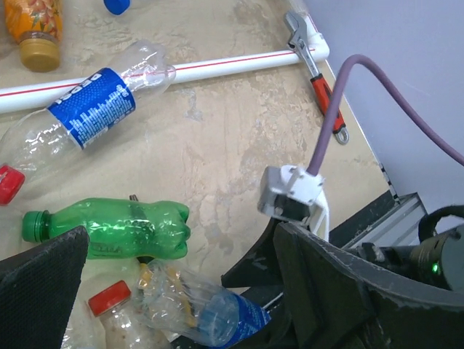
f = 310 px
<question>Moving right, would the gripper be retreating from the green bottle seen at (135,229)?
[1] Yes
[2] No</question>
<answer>1</answer>
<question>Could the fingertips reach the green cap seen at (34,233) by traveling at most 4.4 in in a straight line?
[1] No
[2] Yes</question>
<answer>1</answer>
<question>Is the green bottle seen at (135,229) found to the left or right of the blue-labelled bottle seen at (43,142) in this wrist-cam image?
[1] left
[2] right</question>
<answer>2</answer>
